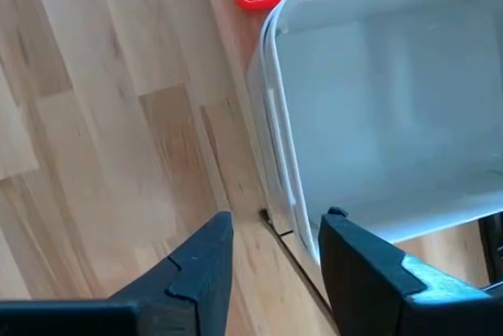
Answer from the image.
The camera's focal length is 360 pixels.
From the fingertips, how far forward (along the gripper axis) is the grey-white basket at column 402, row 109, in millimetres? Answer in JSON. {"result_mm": 181}
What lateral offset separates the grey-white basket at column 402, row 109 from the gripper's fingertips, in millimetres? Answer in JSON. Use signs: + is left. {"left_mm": -115}
